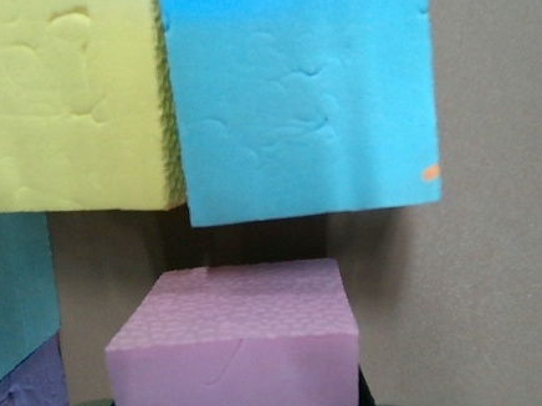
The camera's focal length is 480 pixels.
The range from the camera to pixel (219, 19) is 11.1 cm.
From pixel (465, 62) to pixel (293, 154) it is 8.3 cm.
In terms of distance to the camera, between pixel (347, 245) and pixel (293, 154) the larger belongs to pixel (347, 245).
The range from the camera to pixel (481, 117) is 16.1 cm.
